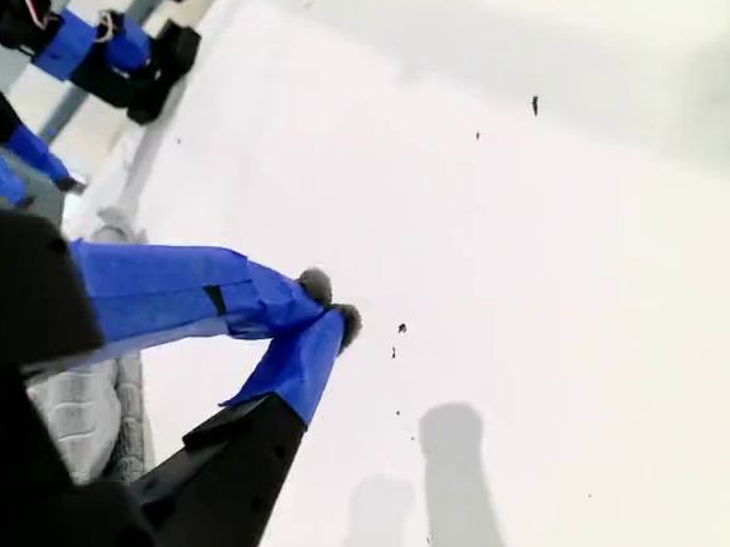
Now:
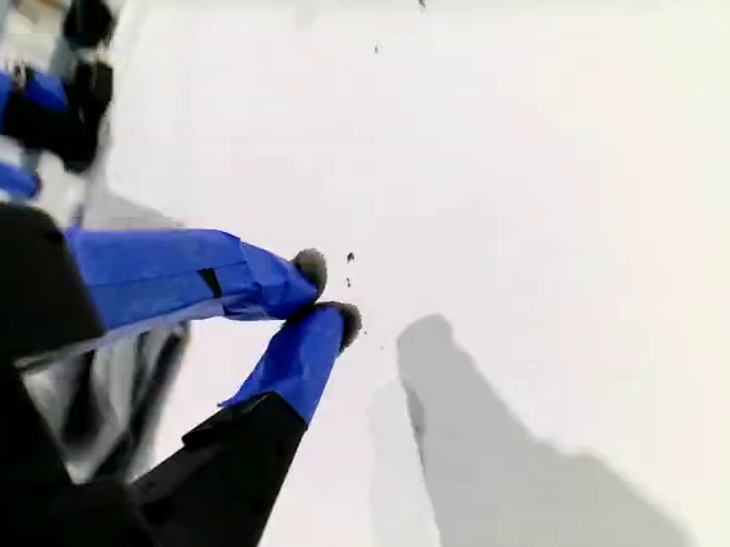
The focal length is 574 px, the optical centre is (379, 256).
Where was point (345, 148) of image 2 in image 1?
[415, 216]
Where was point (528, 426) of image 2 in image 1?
out of view
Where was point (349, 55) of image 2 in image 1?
[445, 125]
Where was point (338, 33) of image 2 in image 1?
[440, 98]
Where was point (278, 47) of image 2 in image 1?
[376, 83]
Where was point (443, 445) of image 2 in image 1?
out of view
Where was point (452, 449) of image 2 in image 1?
out of view
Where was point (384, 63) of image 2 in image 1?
[478, 150]
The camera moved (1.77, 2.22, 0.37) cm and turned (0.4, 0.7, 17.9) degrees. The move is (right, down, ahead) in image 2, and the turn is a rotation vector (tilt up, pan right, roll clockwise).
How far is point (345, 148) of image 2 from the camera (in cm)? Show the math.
Match in image 1: (415, 216)
Lens distortion: small
Corrected for the turn = (415, 216) rotated by (-0.4, -0.7, -17.9) degrees = (395, 212)
Disparity in y = 212 − 148 = 64 px
Pixels from centre = 212 − 256 = -44 px
Depth = (focal length × move down − pixels from centre × move ahead) / disparity = (574 × 2.22 − (-44) × 0.37) / 64 = (1274.28 − (-16.28)) / 64 = 1290.56 / 64 = 20.2 cm
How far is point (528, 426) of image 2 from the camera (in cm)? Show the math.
Match in image 1: out of view, so can't triangulate
Depth ≈ 12.0 cm
